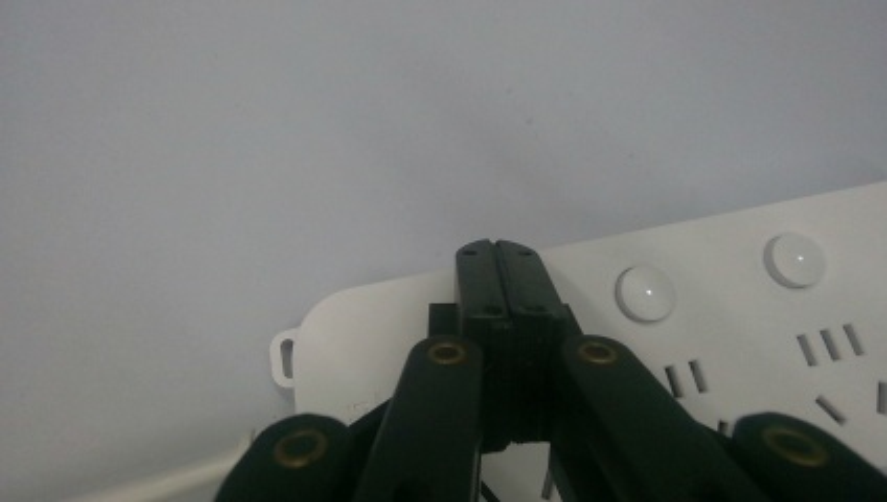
Any idea how wide the round white button at x=645, y=289 is, in millimeters? Leave out the unit.
15
